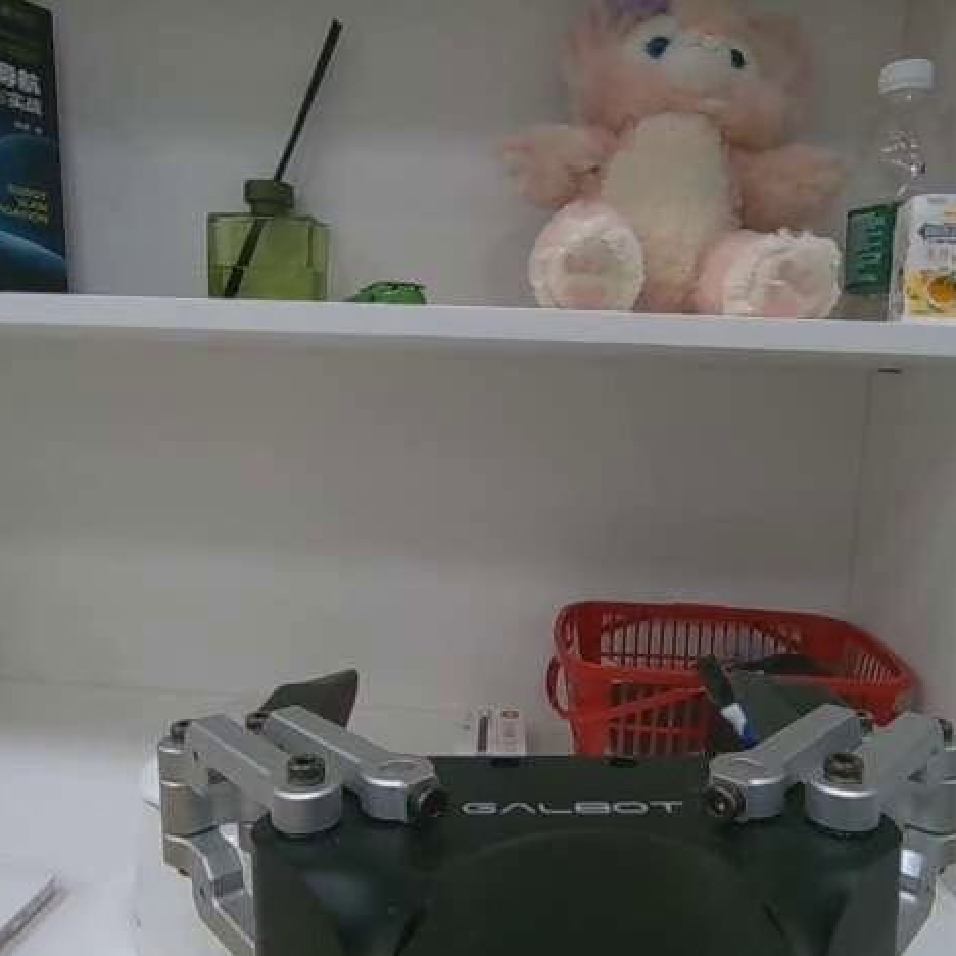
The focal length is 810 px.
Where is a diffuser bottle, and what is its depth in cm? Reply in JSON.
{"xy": [268, 254], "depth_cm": 66.6}
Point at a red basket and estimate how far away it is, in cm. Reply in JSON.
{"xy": [622, 720], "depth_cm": 55.7}
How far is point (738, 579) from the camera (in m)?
0.715
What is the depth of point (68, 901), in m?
0.458
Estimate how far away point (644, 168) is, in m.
0.563
